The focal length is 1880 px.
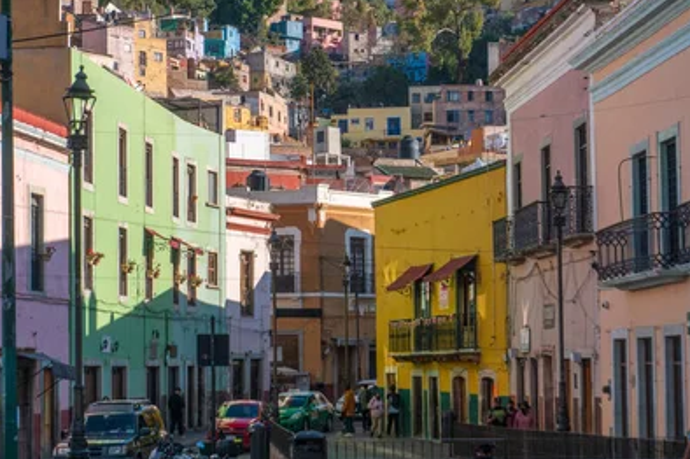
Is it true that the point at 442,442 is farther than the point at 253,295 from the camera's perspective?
No

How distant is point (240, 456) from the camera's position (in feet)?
145

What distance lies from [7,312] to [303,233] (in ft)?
159

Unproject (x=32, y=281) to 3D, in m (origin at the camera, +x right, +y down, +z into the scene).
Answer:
(-6.83, 1.13, 41.16)

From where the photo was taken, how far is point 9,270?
2189 cm

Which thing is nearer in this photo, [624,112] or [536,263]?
[624,112]

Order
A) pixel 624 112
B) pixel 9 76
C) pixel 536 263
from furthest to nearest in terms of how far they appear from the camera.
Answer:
pixel 536 263
pixel 624 112
pixel 9 76

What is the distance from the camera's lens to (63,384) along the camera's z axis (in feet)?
139

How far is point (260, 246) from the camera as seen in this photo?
63459 millimetres

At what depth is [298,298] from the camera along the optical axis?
7033cm

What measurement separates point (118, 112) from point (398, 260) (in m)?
9.47

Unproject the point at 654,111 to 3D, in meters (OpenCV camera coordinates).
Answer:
(4.90, -1.87, 29.71)

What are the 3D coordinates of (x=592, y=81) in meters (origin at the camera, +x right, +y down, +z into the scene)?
(4.49, -2.68, 33.98)

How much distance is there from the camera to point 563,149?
36.2 metres

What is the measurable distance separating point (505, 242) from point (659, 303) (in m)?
10.4

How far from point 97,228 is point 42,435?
665 cm

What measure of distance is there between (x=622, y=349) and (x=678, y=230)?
5.05 metres

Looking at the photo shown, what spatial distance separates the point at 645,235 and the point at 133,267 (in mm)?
21493

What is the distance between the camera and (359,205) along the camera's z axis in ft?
235

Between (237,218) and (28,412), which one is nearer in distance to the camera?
(28,412)

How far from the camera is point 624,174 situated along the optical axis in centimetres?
3141

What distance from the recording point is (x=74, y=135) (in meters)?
23.7

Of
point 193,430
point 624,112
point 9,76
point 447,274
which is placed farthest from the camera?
point 193,430
